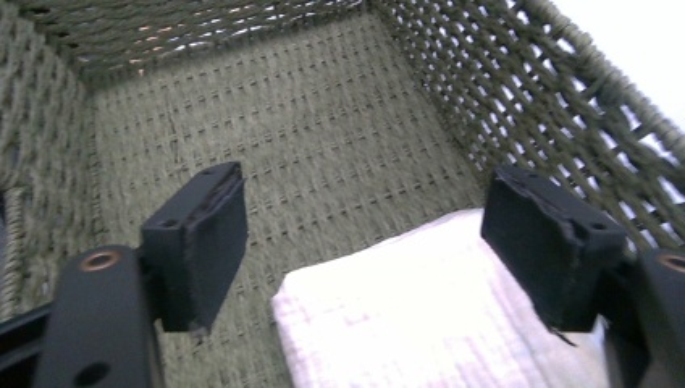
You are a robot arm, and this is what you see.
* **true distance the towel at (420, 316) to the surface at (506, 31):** 149 millimetres
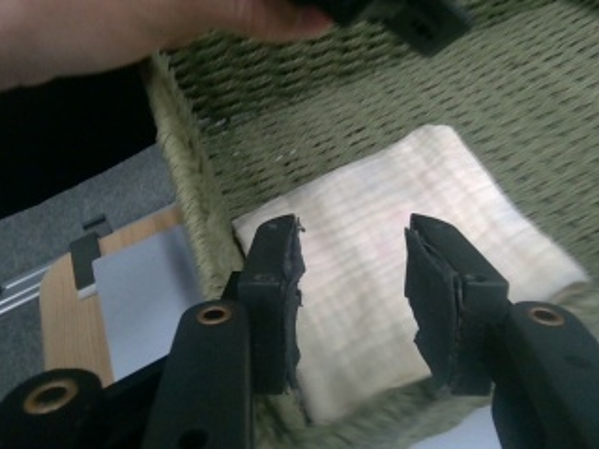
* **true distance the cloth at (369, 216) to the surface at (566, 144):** 150 millimetres
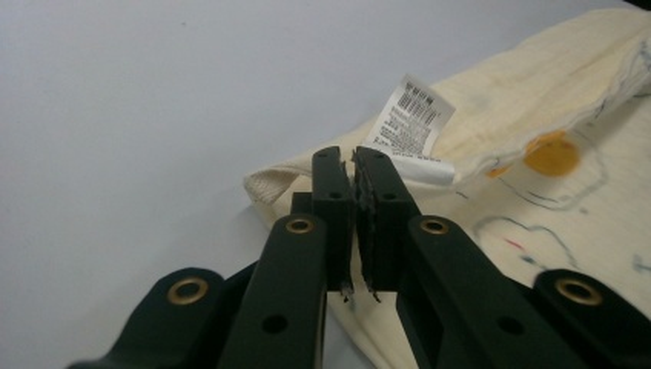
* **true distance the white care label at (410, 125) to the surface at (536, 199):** 75 millimetres
